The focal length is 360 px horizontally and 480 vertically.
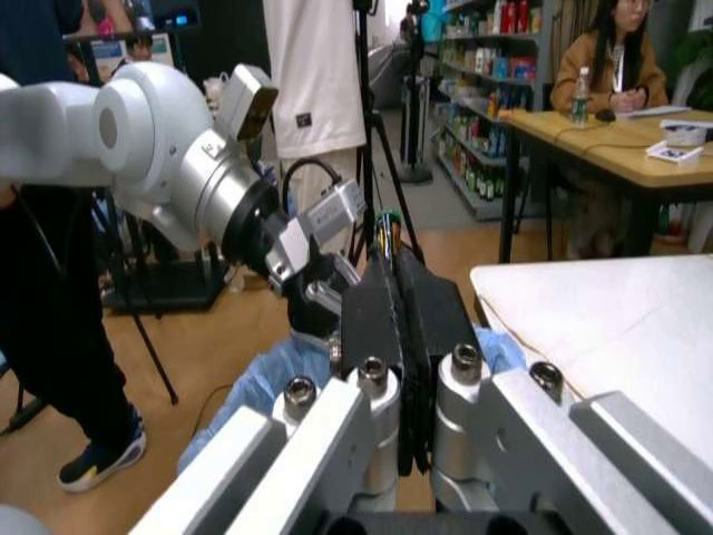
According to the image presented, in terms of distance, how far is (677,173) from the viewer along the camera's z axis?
102.3cm

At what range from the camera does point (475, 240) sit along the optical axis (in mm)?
2592

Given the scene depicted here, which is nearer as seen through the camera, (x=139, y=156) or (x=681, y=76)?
(x=139, y=156)

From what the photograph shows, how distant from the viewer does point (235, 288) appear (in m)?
2.301

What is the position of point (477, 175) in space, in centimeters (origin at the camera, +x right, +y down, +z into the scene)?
(104.5, -56.3, 297.4)

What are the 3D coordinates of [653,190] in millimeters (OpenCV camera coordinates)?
(873, -164, 1026)

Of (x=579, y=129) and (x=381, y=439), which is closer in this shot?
(x=381, y=439)

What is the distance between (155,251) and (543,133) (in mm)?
2453

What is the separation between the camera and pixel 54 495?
128.3cm

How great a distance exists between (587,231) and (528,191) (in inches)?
20.95

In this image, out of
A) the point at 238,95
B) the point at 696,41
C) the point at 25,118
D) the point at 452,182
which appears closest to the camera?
the point at 238,95

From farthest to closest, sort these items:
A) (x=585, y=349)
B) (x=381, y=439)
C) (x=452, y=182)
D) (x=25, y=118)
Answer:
(x=452, y=182) → (x=585, y=349) → (x=25, y=118) → (x=381, y=439)

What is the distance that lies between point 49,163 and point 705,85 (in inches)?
118.44

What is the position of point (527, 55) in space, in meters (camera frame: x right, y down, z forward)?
(1.275, -1.139, 2.582)

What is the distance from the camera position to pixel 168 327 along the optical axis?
6.704 ft

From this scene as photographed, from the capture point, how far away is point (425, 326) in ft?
0.327

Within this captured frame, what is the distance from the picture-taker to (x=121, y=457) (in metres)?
1.321

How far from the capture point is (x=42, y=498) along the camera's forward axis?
4.188ft

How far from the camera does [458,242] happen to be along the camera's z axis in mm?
2596

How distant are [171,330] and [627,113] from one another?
8.094 ft

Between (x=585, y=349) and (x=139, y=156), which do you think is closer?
(x=139, y=156)

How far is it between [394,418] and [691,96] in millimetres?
3067

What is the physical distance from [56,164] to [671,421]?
0.649 m
